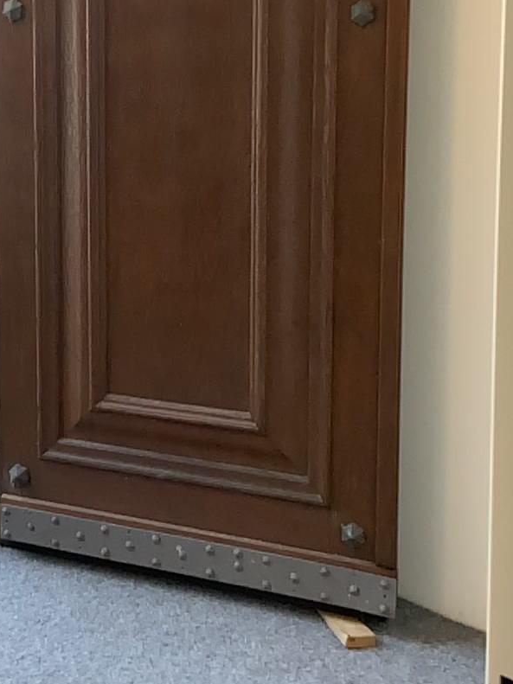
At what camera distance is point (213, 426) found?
3.56 m

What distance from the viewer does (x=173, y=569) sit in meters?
3.71

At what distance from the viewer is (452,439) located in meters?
3.49

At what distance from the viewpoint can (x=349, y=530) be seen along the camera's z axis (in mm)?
3476

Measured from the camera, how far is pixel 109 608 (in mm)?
3583

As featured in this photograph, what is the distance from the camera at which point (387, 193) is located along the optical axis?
10.7 ft

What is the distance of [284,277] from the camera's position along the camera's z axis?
337 centimetres

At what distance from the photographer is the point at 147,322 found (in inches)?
141

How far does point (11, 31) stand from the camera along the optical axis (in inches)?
139
